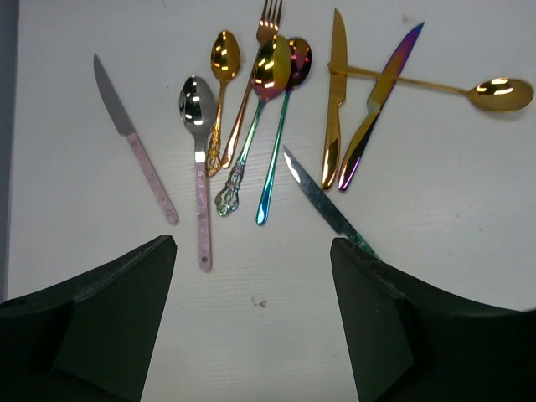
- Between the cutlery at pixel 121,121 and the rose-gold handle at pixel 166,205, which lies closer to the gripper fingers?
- The rose-gold handle.
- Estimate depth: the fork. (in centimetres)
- 38.2 centimeters.
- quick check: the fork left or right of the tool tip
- Right.
